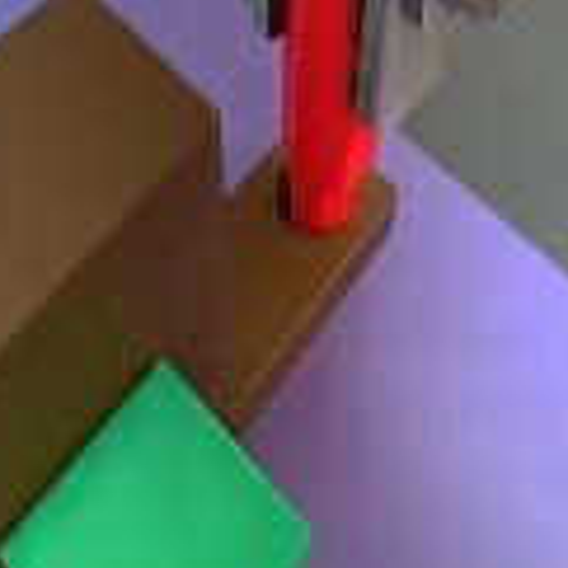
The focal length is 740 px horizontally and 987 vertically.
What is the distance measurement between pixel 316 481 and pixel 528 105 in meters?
0.177

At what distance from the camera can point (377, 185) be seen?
184 millimetres

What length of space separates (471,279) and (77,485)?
0.379 ft

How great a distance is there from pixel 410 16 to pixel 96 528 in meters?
0.081

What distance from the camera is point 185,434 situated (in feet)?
0.355

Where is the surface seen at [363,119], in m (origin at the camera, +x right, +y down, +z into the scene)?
(0.016, -0.025, 0.149)

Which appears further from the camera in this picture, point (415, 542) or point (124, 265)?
point (415, 542)

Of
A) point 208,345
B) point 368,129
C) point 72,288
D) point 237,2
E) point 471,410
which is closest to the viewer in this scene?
point 72,288

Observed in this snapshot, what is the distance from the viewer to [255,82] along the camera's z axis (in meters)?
0.213

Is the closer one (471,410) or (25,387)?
(25,387)

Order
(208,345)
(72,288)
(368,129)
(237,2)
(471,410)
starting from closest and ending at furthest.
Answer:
(72,288) < (208,345) < (368,129) < (471,410) < (237,2)

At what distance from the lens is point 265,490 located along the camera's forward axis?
105mm

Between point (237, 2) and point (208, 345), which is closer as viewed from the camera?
point (208, 345)

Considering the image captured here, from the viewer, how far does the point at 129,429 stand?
0.354 ft

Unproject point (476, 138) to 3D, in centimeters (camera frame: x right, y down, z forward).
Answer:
(7.5, -4.2, 28.1)

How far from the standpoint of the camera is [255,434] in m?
0.169

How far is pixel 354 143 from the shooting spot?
16.2 cm

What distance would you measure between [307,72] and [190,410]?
0.064 metres

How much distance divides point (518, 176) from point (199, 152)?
0.662ft

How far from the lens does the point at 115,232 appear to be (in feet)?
0.303

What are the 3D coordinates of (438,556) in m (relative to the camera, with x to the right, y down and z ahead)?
(0.033, 0.043, 0.159)

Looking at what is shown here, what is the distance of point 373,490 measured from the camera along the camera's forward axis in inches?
6.48
